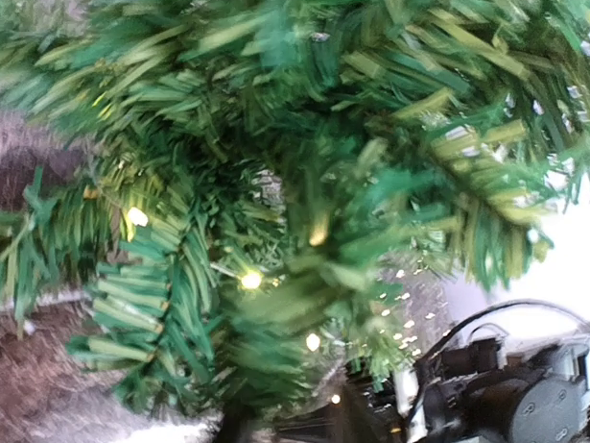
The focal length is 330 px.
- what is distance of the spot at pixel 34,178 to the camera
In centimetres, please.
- 15.8 centimetres
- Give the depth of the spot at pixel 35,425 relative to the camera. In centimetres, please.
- 11.5 centimetres
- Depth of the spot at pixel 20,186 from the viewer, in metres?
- 0.150 metres
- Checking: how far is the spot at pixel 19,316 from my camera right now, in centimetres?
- 13.2 centimetres
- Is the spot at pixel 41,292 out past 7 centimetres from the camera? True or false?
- True
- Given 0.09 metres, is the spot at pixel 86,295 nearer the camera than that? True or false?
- False
